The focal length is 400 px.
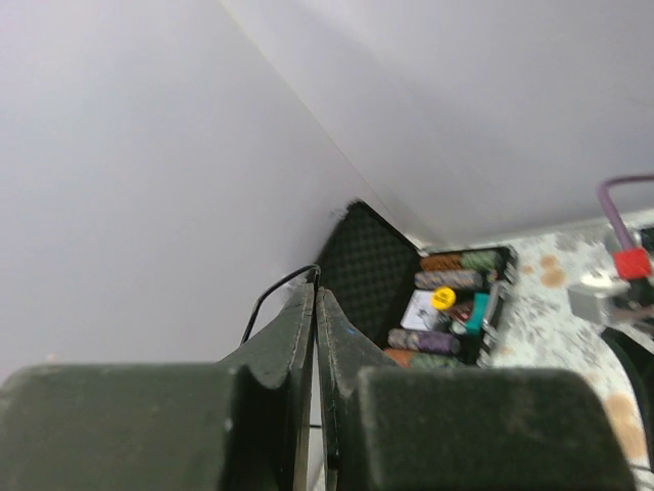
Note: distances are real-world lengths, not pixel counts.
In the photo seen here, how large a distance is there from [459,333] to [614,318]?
46.9 cm

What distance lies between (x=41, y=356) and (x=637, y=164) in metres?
0.92

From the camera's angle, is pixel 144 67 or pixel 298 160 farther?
pixel 298 160

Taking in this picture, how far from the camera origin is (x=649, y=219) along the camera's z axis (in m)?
0.66

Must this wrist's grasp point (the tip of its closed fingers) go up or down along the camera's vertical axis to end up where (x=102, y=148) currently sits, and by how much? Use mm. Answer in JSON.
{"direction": "up", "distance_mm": 168}

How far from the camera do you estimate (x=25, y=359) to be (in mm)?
494

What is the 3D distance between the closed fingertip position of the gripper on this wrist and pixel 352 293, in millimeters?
680

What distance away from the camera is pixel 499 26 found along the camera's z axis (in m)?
0.57

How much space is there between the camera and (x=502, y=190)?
2.612 ft

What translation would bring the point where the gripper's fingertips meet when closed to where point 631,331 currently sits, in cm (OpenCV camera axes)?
(25.2, 4.8, 16.8)

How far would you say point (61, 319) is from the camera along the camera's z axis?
52.8 cm

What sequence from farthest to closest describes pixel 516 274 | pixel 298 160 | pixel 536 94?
pixel 298 160 → pixel 516 274 → pixel 536 94

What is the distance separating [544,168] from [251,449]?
81.2 cm

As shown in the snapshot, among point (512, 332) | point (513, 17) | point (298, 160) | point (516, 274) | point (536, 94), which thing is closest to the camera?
point (513, 17)

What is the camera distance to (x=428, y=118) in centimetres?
74.8

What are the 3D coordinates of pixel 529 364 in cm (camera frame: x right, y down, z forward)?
(33.0, 18.0, 62.1)

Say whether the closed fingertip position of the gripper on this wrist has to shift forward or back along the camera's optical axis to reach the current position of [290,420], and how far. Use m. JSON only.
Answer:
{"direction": "back", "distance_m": 0.098}

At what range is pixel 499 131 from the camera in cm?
70.4

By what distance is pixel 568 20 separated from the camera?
1.749 feet

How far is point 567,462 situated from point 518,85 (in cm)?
72.2

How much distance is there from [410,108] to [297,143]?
0.785 feet

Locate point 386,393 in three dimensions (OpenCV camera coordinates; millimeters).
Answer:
(6, 12, 32)

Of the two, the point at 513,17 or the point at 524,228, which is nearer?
the point at 513,17

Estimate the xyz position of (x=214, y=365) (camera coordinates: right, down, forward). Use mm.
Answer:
(-9, 10, 34)

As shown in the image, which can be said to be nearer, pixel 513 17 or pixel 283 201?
pixel 513 17

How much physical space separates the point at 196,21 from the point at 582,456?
0.85 meters

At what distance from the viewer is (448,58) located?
0.65m
